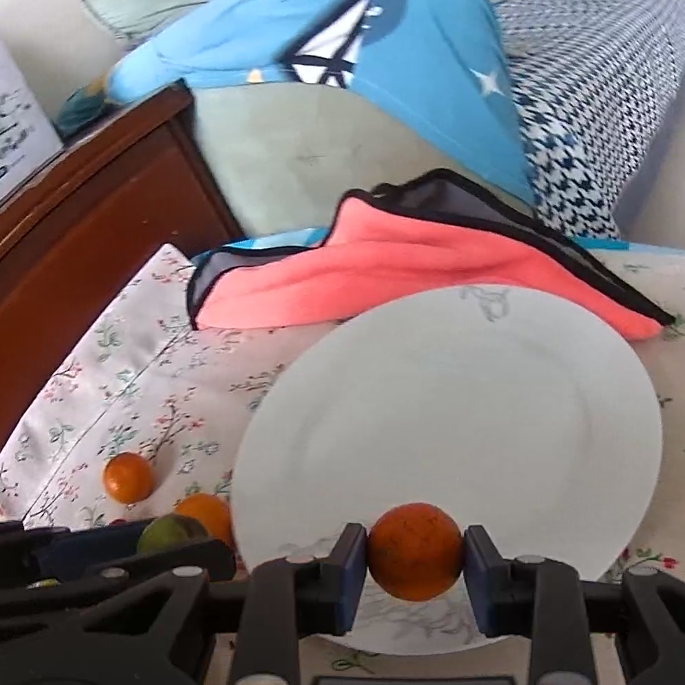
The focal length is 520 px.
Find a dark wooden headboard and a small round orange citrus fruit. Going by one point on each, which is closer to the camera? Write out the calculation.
Dark wooden headboard: at (10, 342), depth ≈ 32.5 cm
Small round orange citrus fruit: at (417, 554), depth ≈ 12.8 cm
Comparison: 12.8 < 32.5
Answer: small round orange citrus fruit
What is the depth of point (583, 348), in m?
0.241
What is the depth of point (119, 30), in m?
0.501
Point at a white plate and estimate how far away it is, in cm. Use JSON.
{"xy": [501, 408], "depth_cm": 24.2}
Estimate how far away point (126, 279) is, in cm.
40.9
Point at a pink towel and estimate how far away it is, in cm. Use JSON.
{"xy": [378, 258], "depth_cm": 31.7}
